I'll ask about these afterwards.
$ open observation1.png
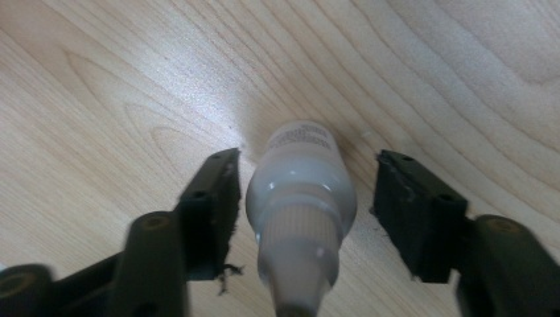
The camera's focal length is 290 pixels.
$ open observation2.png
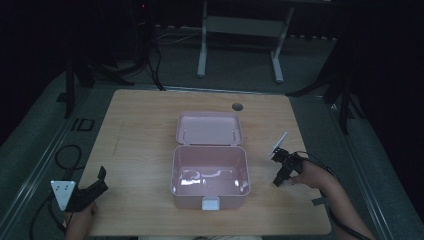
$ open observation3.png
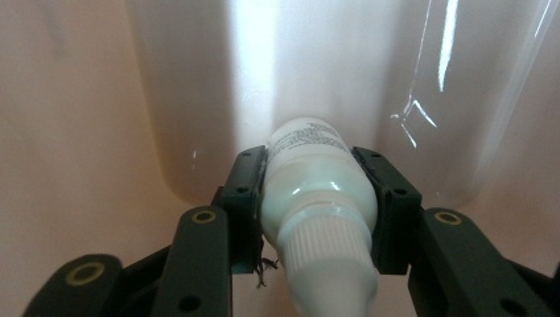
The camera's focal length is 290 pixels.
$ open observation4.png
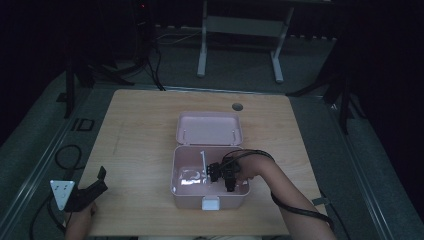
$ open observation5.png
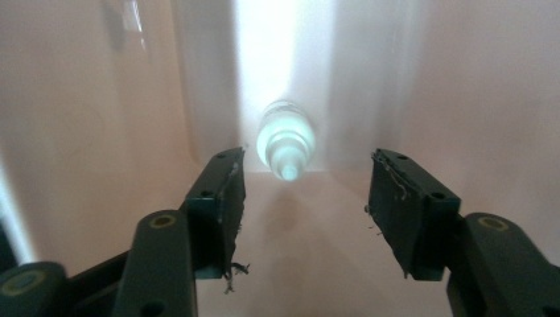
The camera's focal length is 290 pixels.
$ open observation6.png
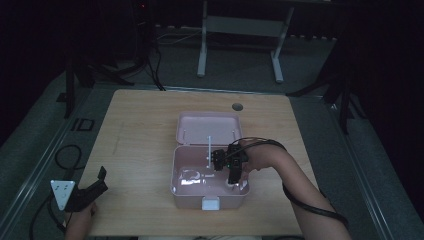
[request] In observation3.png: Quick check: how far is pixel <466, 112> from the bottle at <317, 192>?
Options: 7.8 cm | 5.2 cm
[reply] 7.8 cm
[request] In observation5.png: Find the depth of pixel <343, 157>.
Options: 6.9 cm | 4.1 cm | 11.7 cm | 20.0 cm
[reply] 20.0 cm
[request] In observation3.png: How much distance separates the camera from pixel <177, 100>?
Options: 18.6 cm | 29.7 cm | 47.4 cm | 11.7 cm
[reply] 11.7 cm
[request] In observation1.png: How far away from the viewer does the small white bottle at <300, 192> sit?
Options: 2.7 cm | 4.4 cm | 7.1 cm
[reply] 7.1 cm
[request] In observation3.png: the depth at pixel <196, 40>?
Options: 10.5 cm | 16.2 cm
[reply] 10.5 cm
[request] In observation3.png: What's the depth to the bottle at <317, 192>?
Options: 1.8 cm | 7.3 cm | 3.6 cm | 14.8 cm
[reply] 7.3 cm
